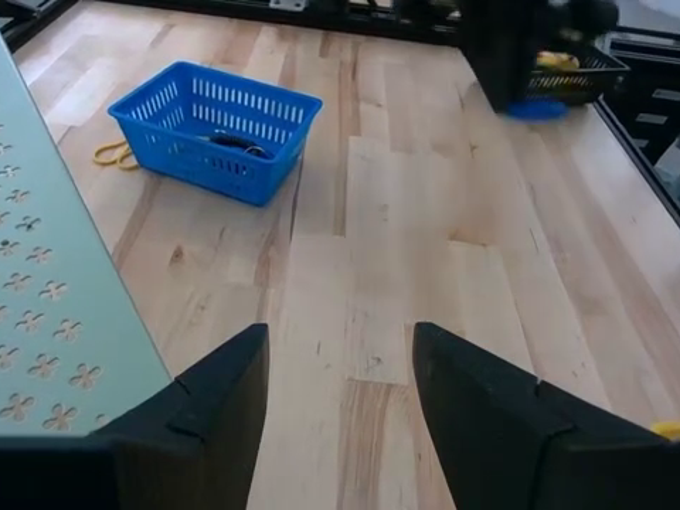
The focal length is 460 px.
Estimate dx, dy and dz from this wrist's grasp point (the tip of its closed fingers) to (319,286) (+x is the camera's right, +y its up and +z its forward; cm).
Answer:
(-1.7, -0.3, 22.6)

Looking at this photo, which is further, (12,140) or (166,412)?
(12,140)

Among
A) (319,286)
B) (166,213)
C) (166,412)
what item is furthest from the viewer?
(166,213)

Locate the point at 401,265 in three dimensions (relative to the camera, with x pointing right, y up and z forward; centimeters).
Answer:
(4.7, -0.8, 36.4)

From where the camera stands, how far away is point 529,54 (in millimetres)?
358

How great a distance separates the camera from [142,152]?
0.376m

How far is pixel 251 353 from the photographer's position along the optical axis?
8.5 centimetres

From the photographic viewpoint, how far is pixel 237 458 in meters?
0.073

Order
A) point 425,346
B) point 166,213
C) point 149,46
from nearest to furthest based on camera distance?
point 425,346
point 166,213
point 149,46

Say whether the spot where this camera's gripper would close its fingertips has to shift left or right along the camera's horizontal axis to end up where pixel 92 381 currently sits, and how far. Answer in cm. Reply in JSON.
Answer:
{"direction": "left", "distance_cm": 6.3}

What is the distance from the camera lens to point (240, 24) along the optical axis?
0.641m

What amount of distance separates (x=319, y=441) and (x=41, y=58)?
53.2cm

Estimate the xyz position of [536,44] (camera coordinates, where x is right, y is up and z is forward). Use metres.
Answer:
(0.147, 0.159, 0.358)

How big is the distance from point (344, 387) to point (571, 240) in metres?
0.257

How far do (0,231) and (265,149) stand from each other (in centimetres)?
31.9

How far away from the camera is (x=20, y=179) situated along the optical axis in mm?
152

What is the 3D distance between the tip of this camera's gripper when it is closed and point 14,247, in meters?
0.105

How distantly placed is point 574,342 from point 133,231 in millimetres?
336

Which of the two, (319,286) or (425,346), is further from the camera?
(319,286)

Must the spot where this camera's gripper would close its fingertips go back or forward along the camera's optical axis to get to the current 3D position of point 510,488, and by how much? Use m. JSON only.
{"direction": "back", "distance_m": 0.041}

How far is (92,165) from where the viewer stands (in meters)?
0.390

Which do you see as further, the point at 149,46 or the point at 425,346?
the point at 149,46

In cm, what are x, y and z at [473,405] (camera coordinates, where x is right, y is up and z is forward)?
(2.2, -2.6, 7.9)

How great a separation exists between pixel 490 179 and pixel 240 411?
43.4cm

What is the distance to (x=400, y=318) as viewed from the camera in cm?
32.8

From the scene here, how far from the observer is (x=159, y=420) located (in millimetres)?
59

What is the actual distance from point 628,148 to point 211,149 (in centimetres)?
46.9
